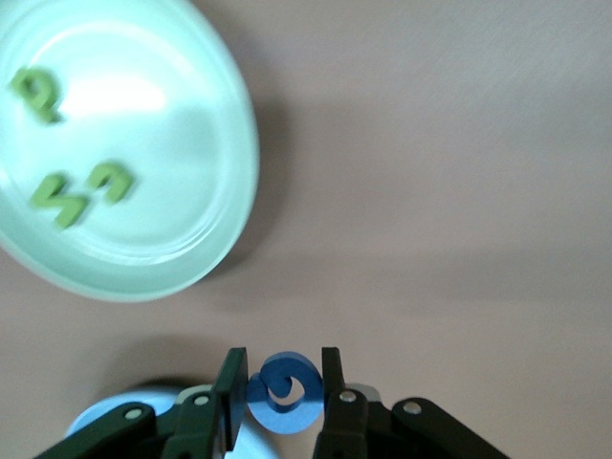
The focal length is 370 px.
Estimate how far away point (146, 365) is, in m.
0.30
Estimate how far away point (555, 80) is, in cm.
19.7
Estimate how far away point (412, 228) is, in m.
0.23
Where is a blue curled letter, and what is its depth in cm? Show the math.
Pixel: (285, 420)
Edges: (259, 422), (315, 366)
Size in the image = √((315 - 259)² + (422 - 366)²) = 79 px
True size ≈ 3.3 cm
Distance from the camera = focal length · true size / size in the image = 370 · 3.3 / 79 = 15.5 cm
